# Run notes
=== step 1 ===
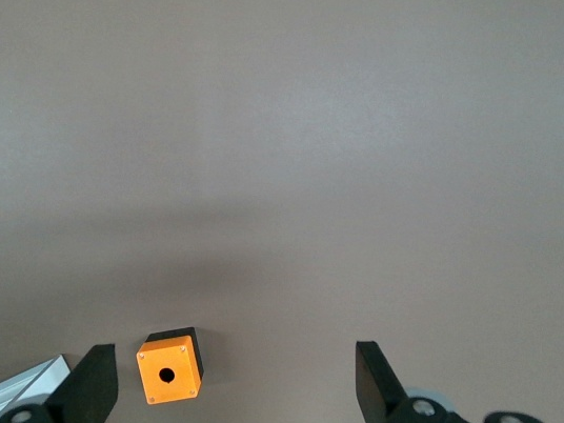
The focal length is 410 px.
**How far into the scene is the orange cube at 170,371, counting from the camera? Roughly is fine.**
~23 inches.

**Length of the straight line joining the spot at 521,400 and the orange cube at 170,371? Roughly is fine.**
~21 inches.

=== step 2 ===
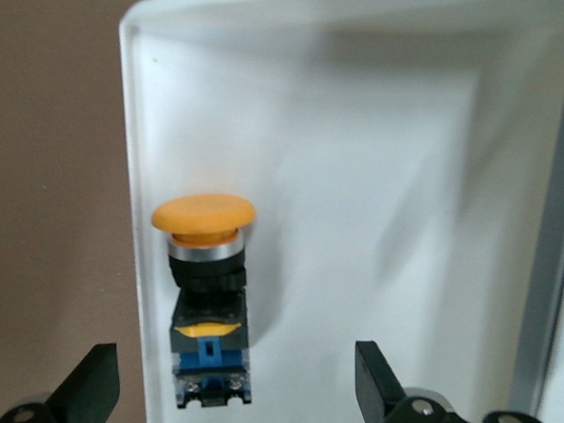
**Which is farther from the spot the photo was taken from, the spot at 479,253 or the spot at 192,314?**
The spot at 479,253.

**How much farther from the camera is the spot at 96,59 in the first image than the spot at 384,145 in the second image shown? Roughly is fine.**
16 inches.

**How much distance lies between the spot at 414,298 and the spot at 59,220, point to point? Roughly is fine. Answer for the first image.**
~22 inches.

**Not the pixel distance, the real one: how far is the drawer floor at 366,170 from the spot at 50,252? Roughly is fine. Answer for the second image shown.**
~14 inches.

